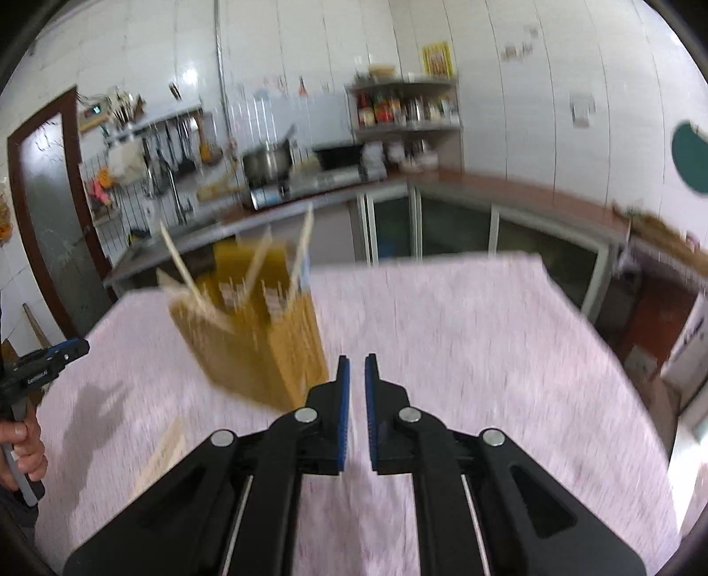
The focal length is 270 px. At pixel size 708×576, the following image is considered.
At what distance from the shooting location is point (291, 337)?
9.32 inches

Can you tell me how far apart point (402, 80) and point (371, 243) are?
1.083 meters

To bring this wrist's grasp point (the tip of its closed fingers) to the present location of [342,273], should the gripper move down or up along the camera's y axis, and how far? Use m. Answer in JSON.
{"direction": "up", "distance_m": 0.073}

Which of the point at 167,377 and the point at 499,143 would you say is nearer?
the point at 167,377

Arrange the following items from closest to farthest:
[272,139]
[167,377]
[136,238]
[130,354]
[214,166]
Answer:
1. [167,377]
2. [130,354]
3. [136,238]
4. [214,166]
5. [272,139]

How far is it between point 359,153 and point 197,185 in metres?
0.920

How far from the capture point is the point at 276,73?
122.7 cm

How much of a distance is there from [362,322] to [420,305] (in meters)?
0.098

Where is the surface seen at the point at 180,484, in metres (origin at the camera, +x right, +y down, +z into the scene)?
(-0.046, 0.051, 0.047)

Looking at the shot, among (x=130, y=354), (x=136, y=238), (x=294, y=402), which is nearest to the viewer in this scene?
(x=294, y=402)

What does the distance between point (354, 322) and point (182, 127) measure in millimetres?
1450

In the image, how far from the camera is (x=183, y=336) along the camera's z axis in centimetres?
26.3

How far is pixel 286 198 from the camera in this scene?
1.123 metres

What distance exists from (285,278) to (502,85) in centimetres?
172.6

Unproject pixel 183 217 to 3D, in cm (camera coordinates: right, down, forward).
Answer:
(-91.8, -39.6, 121.9)

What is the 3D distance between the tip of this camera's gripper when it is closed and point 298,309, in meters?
0.126

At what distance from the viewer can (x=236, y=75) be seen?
3.634 feet

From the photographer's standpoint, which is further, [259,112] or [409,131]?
[409,131]

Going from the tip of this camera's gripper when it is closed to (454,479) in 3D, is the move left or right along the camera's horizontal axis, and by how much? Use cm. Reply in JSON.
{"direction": "right", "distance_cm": 2.3}

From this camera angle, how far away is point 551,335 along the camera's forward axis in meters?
0.317

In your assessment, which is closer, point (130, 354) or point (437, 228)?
point (130, 354)

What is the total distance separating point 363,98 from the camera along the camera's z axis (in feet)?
4.934

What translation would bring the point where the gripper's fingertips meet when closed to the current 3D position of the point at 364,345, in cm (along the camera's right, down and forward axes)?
(1.3, 3.7, 23.8)

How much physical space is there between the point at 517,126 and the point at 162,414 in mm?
1863

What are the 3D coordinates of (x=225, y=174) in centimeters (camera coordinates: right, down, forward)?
(-75.0, -67.2, 134.7)

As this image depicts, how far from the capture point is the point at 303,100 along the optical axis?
55.31 inches

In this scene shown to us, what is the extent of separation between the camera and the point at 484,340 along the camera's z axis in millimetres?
339
